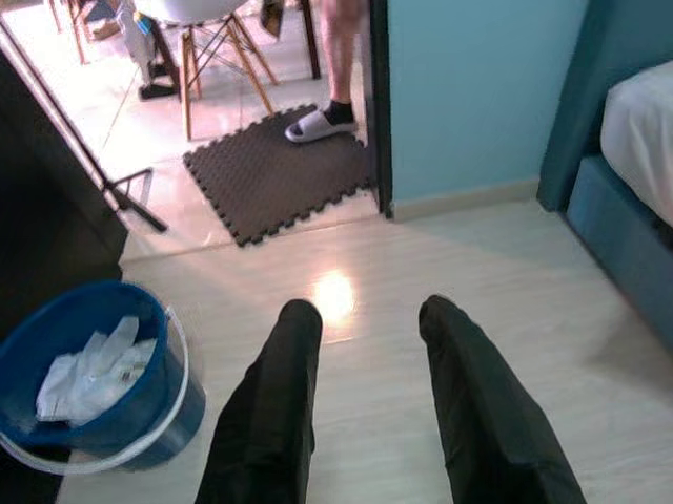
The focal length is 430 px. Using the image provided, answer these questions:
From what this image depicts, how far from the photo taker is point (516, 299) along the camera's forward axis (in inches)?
37.85

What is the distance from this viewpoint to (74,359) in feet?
2.687

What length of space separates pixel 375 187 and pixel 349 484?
2.304ft

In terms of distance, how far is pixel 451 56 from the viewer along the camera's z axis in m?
0.874

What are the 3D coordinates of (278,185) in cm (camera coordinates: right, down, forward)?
(-19.1, -19.9, 131.6)

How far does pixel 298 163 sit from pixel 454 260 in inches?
23.82

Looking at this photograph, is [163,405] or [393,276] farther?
[393,276]

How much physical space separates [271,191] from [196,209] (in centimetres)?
23.6

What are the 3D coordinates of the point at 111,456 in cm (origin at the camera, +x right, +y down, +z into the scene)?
(-38.8, 34.9, 72.9)

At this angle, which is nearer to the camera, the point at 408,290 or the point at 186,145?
the point at 408,290

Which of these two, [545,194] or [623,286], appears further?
[545,194]

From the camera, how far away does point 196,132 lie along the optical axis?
5.236 feet

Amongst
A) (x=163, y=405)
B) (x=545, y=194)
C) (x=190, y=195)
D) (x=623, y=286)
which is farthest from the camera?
(x=190, y=195)

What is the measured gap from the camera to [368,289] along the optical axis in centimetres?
103.6

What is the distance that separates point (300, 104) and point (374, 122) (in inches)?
29.68

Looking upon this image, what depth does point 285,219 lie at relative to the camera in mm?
1212

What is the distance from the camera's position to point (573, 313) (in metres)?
0.924

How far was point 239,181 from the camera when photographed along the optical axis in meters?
1.349

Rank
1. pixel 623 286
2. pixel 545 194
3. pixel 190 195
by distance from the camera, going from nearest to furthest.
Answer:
pixel 623 286
pixel 545 194
pixel 190 195

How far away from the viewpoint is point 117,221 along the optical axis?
4.000ft

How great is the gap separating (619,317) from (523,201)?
0.388 metres

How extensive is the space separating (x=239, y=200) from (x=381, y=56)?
0.625 m

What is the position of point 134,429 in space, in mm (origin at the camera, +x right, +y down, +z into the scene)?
(-336, 292, 697)
